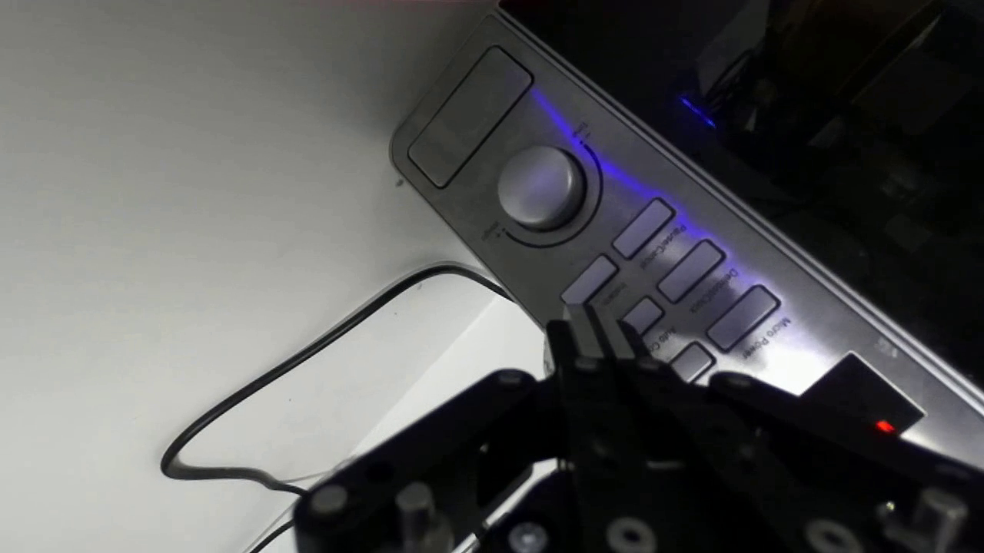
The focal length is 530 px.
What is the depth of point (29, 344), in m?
0.206
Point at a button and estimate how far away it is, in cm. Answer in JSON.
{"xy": [590, 278], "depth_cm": 19.2}
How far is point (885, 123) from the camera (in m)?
0.160
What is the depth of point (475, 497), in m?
0.107
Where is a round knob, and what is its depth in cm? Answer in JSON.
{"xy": [540, 188], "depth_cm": 19.4}
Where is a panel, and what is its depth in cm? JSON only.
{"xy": [530, 264], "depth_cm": 20.3}
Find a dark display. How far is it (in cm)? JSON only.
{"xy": [861, 404], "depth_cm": 15.6}
